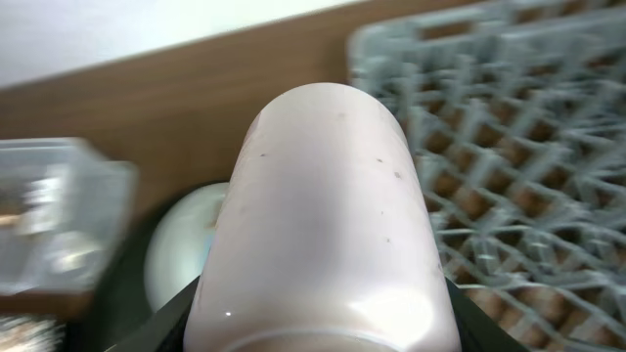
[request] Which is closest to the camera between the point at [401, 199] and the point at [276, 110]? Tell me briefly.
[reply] The point at [401, 199], it seems.
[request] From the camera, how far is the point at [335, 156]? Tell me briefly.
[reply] Depth: 87 millimeters.
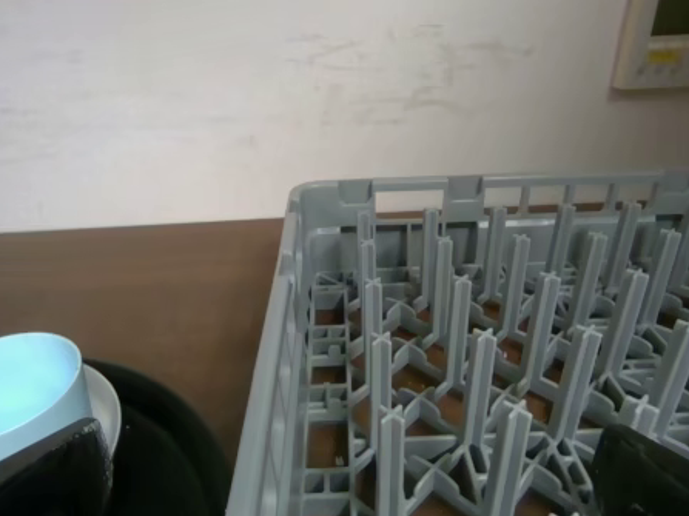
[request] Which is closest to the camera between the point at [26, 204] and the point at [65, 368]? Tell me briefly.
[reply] The point at [65, 368], it seems.
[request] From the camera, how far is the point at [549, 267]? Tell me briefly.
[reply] Depth: 425 millimeters.
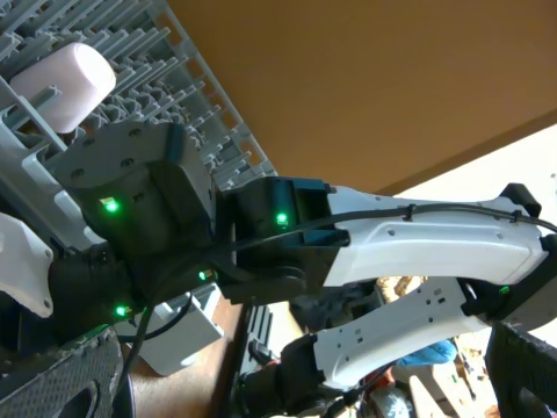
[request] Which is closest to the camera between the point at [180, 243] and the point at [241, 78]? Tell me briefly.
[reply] The point at [180, 243], it seems.
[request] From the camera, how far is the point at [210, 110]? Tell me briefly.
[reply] Depth: 775 millimeters.
